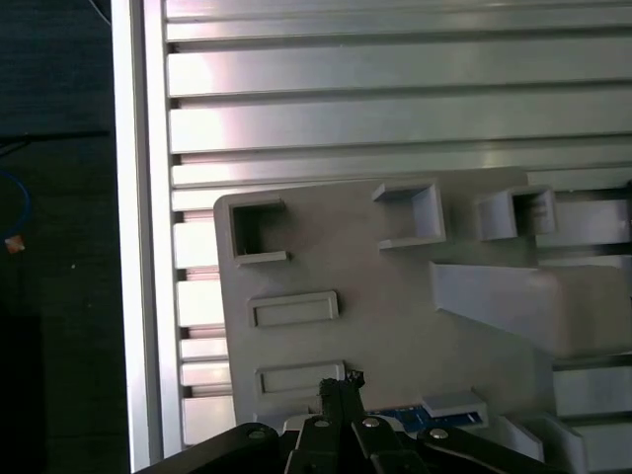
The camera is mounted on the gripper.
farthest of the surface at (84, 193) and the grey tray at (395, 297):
The surface at (84, 193)
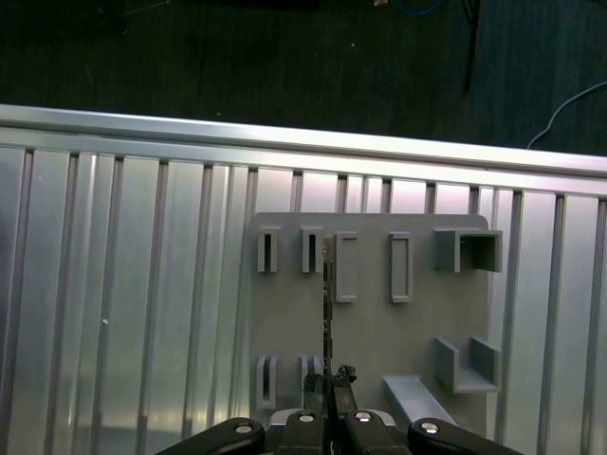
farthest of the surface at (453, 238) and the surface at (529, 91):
The surface at (529, 91)
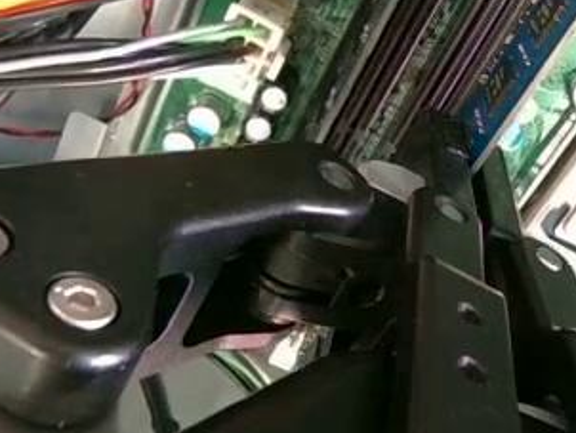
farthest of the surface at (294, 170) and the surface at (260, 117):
The surface at (260, 117)
